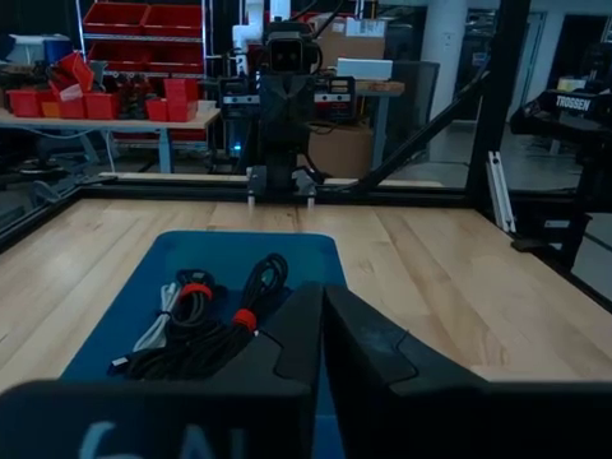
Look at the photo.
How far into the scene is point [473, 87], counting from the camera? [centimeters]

72.9 centimeters.

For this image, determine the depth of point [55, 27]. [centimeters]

387.2 centimeters.

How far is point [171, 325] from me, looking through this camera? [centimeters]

35.1 centimeters.

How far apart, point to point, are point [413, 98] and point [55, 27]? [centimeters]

346.7 centimeters.

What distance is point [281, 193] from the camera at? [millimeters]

757 millimeters.

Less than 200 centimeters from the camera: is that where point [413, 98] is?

Nope.

